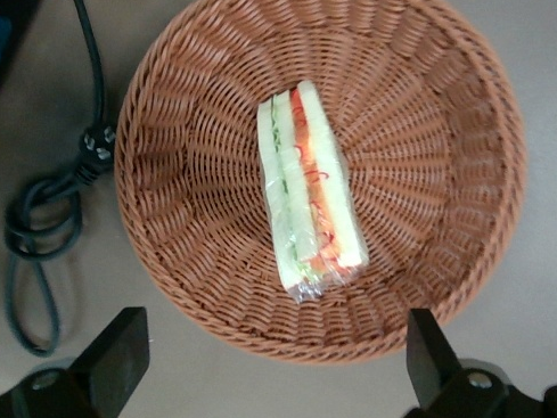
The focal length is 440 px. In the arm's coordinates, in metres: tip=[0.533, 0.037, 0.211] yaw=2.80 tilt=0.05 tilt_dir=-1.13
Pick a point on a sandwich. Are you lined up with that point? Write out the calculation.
Sandwich: pixel (309, 195)
Where the gripper would land: (298, 242)
Gap right in the picture ≈ 0.006 m
Gap up in the picture ≈ 0.023 m
Picture right, in the arm's axes = (cos(yaw), sin(yaw)) = (cos(2.80), sin(2.80)) = (-0.942, 0.335)
Picture up, in the arm's axes = (-sin(yaw), cos(yaw)) = (-0.335, -0.942)
Move = gap right * picture right + gap up * picture up = 0.006 * (-0.942, 0.335) + 0.023 * (-0.335, -0.942) = (-0.013, -0.020) m
Goal = tip + move = (0.533, 0.037) + (-0.013, -0.020) = (0.520, 0.017) m
Length of the move = sqrt((-0.013)^2 + (-0.020)^2) = 0.024 m
Lined up (within 0.02 m)? 0.024 >= 0.02, so no
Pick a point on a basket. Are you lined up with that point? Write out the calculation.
Basket: pixel (448, 75)
Where the gripper would land: (298, 242)
Gap right in the picture ≈ 0.106 m
Gap up in the picture ≈ 0.100 m
Picture right, in the arm's axes = (cos(yaw), sin(yaw)) = (cos(2.80), sin(2.80)) = (-0.942, 0.335)
Picture up, in the arm's axes = (-sin(yaw), cos(yaw)) = (-0.335, -0.942)
Move = gap right * picture right + gap up * picture up = 0.106 * (-0.942, 0.335) + 0.100 * (-0.335, -0.942) = (-0.133, -0.059) m
Goal = tip + move = (0.533, 0.037) + (-0.133, -0.059) = (0.400, -0.022) m
Length of the move = sqrt((-0.133)^2 + (-0.059)^2) = 0.145 m
Lined up (within 0.02 m)? 0.145 >= 0.02, so no
